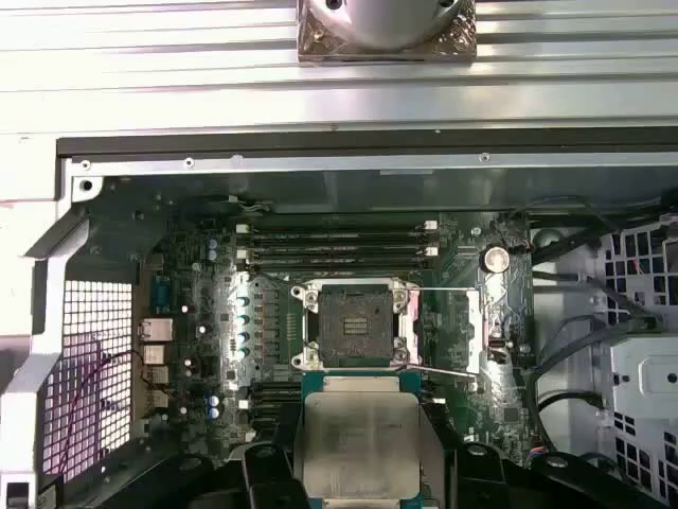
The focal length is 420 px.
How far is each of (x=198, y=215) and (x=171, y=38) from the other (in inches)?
7.14

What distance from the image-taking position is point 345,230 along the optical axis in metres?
0.341

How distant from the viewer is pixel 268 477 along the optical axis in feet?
0.330

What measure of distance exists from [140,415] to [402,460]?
0.762 ft

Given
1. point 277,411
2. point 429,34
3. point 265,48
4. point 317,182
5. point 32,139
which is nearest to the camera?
point 32,139

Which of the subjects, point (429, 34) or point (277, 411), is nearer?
point (277, 411)

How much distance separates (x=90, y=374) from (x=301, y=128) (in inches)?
9.98

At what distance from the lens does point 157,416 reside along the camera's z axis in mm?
324

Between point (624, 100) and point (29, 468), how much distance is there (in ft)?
1.623

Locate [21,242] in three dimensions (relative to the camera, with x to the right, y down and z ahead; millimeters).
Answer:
(-151, -8, 199)

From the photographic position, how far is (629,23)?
0.377 m

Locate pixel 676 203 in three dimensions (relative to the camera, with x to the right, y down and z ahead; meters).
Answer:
(0.233, -0.038, 0.285)

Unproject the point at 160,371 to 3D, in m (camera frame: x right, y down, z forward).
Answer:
(-0.135, 0.086, 0.321)

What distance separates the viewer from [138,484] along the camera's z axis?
3.85 inches

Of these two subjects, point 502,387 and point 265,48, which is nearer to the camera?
point 502,387

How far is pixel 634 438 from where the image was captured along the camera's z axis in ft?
1.018

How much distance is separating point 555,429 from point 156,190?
1.160 feet

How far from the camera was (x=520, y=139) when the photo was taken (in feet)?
0.637

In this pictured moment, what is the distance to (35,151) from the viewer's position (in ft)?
0.652

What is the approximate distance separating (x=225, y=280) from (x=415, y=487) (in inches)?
9.15

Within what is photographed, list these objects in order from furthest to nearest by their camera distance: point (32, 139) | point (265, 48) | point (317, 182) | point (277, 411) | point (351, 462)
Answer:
1. point (265, 48)
2. point (277, 411)
3. point (317, 182)
4. point (32, 139)
5. point (351, 462)

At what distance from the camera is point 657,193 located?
11.70 inches
